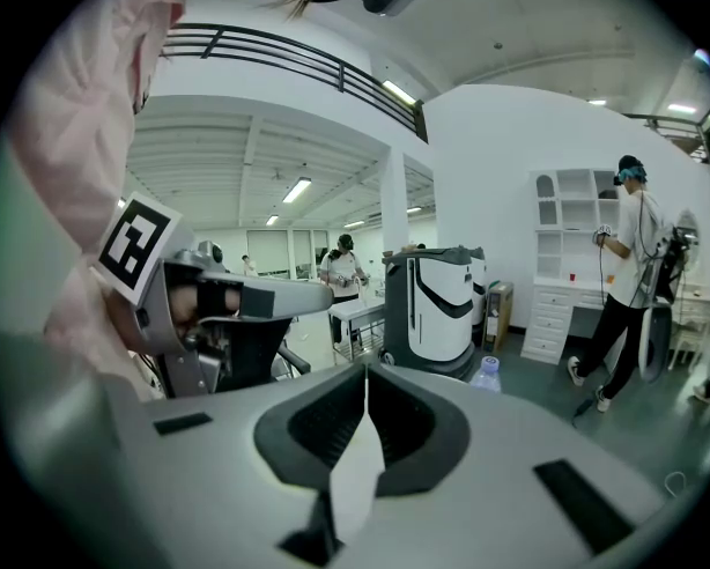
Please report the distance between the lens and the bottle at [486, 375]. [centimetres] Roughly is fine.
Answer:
24 centimetres
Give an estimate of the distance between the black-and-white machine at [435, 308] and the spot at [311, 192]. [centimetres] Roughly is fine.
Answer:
366 centimetres
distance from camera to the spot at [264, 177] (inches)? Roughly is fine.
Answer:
100 inches
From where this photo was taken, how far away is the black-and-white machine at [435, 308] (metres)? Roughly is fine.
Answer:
1.13 metres
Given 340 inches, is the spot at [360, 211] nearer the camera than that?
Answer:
yes
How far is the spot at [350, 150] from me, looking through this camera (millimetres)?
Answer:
2134 millimetres
